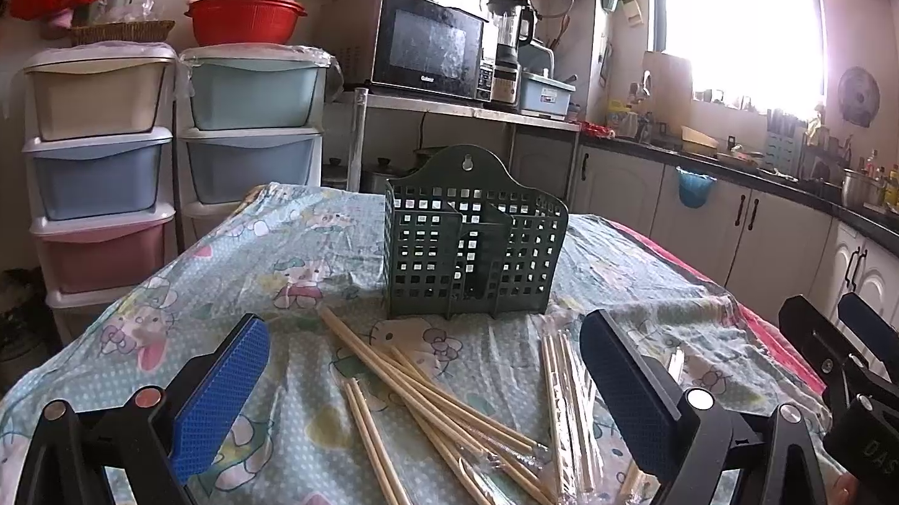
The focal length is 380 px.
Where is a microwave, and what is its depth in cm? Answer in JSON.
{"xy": [393, 38], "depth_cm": 87.1}
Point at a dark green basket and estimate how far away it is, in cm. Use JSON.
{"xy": [473, 242], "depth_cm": 36.0}
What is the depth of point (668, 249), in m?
1.359
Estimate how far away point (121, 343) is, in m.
0.235
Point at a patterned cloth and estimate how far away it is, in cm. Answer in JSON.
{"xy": [290, 482], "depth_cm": 16.0}
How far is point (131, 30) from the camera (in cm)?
52.9
